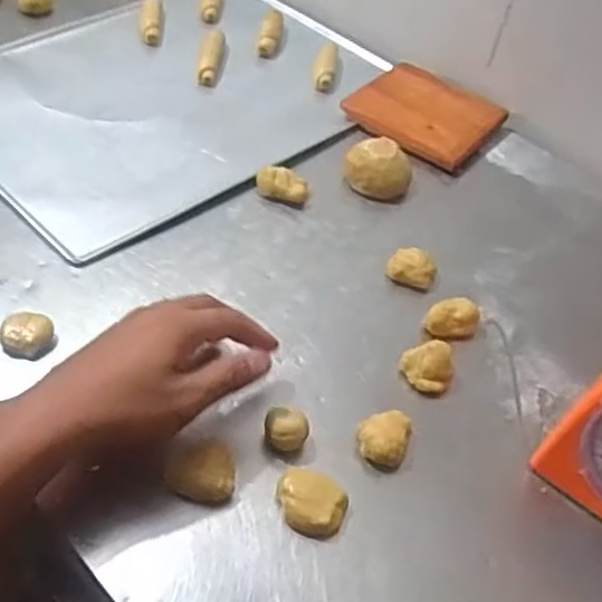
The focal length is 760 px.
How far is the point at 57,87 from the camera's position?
759mm

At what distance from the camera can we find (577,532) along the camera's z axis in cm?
48.7

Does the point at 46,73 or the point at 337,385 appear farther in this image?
the point at 46,73

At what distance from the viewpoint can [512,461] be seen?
51.6 centimetres

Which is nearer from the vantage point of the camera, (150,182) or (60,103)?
(150,182)

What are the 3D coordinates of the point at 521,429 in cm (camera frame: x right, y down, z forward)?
(15.1, 8.9, 53.7)

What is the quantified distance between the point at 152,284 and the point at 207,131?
9.13 inches

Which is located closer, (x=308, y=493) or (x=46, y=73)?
(x=308, y=493)

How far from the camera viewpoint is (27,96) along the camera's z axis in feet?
2.421

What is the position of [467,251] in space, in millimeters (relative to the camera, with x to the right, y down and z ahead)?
(140, -41, 658)

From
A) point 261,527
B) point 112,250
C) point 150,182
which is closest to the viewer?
point 261,527

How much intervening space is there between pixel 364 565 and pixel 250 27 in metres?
0.654

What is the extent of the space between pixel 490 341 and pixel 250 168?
269 millimetres

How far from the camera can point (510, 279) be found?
0.641 metres

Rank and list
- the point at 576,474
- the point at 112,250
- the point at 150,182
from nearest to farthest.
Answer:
the point at 576,474
the point at 112,250
the point at 150,182

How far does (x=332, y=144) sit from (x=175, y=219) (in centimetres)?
19.5

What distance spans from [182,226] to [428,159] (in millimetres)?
255

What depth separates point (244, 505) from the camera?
0.454 meters

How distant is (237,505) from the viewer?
1.489ft

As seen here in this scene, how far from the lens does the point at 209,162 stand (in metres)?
0.697

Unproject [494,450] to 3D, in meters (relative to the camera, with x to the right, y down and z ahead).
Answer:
(0.128, 0.101, 0.519)

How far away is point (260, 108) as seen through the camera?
79.0 centimetres

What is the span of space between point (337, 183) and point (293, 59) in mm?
216
